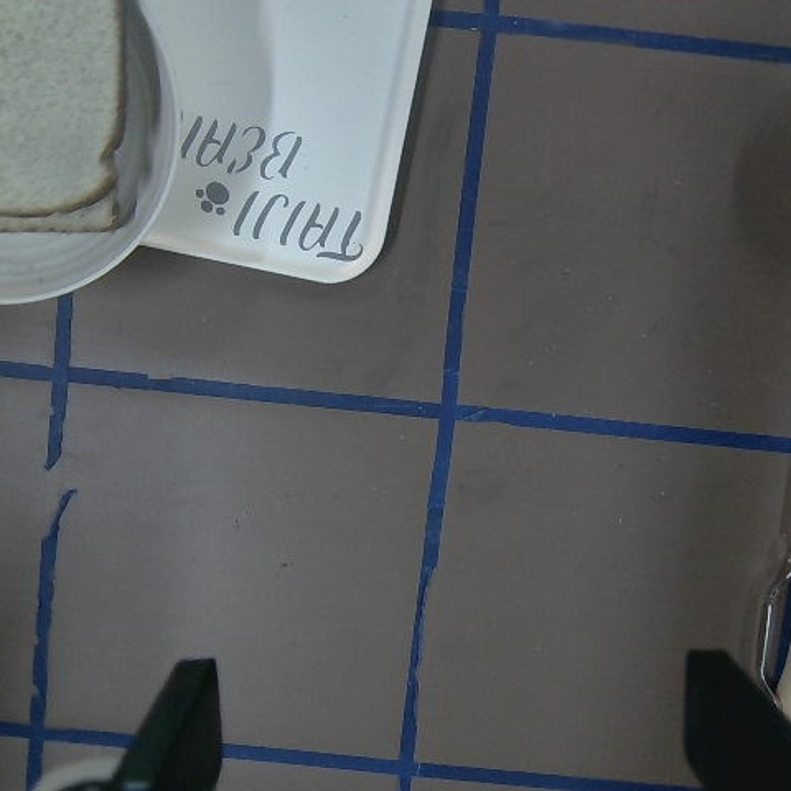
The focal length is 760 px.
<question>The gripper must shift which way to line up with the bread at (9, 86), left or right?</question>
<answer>Left</answer>
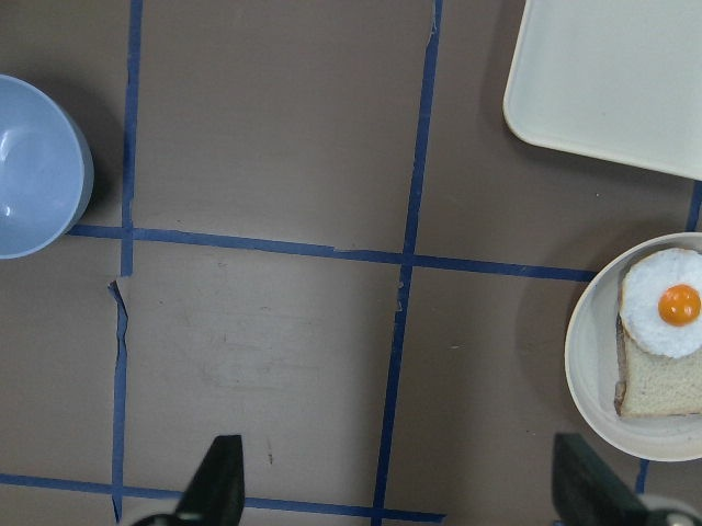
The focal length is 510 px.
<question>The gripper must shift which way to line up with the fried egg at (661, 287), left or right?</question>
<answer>Right</answer>
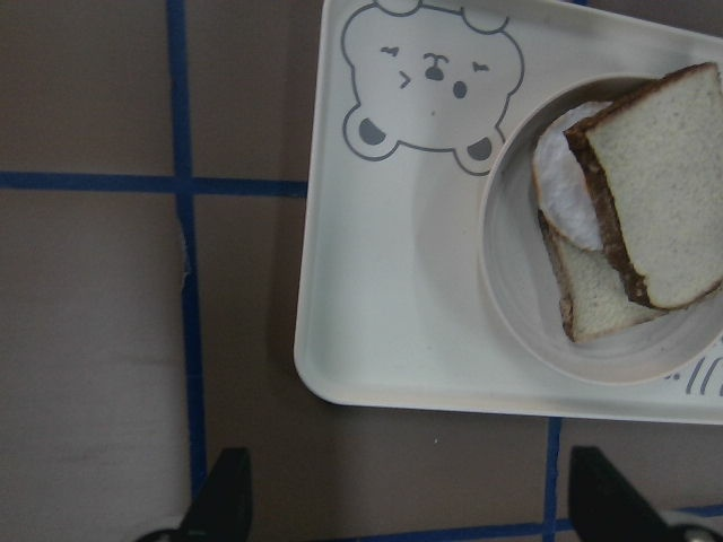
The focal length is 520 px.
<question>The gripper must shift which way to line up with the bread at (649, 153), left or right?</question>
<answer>Right</answer>
